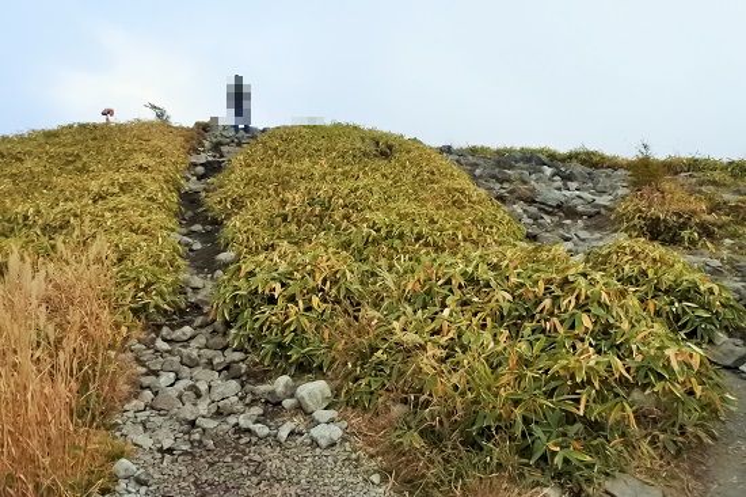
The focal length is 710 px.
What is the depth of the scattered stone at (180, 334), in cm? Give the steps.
Endpoints: (160, 334), (195, 333)
Actual size ≈ 25.8 cm
Apparent size = √((195 − 160)² + (334 − 333)²) = 35 px
Depth = focal length × actual size / apparent size = 710 × 25.8 / 35 = 523.4 cm
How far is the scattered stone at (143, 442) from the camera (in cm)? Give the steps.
Endpoints: (132, 436), (152, 446)
Actual size ≈ 12.0 cm
Apparent size = √((152 − 132)² + (446 − 436)²) = 22 px
Depth = focal length × actual size / apparent size = 710 × 12.0 / 22 = 387.3 cm
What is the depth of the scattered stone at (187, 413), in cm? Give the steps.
Endpoints: (176, 412), (199, 412)
Actual size ≈ 13.7 cm
Apparent size = 199 − 176 = 23 px
Depth = focal length × actual size / apparent size = 710 × 13.7 / 23 = 422.9 cm
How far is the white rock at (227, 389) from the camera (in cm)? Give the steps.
Endpoints: (209, 395), (240, 384)
Actual size ≈ 20.0 cm
Apparent size = √((240 − 209)² + (395 − 384)²) = 33 px
Depth = focal length × actual size / apparent size = 710 × 20.0 / 33 = 430.3 cm
